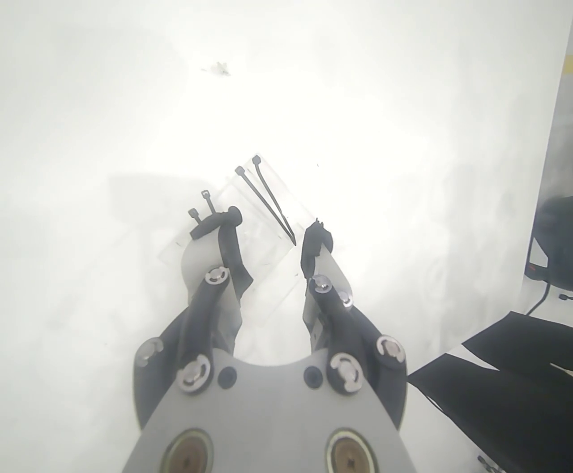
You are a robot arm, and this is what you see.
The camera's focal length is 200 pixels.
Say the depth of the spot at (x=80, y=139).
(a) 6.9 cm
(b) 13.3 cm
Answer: (b)
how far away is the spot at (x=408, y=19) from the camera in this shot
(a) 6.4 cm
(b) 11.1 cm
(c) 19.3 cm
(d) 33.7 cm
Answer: (c)
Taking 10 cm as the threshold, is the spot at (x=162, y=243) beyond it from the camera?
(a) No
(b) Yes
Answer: (b)
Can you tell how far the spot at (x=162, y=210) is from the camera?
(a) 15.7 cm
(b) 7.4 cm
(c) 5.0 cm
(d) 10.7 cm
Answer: (a)
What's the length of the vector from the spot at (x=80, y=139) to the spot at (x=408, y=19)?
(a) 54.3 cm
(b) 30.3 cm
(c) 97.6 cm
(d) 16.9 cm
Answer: (b)
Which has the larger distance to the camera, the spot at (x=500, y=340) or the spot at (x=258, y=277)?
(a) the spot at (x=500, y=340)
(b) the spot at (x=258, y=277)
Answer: (a)
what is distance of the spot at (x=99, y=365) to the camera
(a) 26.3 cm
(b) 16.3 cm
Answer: (b)
